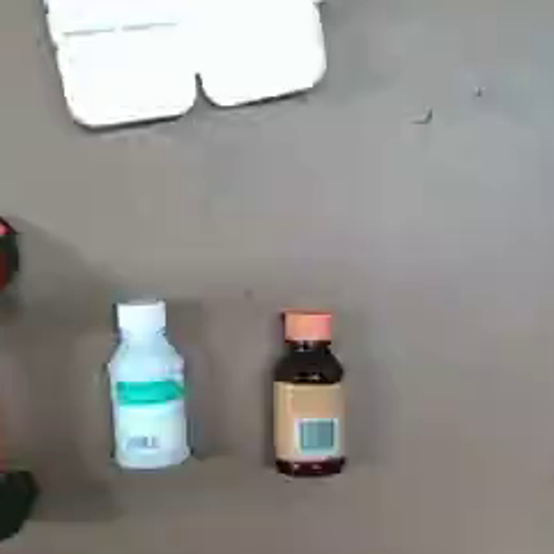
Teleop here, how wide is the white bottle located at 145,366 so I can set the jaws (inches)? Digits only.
1.7
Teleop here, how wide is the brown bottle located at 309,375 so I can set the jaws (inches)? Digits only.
1.6
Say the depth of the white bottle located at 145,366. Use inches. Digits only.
20.8
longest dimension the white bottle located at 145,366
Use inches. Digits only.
4.0
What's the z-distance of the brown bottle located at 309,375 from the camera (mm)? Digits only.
531
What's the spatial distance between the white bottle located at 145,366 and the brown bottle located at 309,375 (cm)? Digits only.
9.7
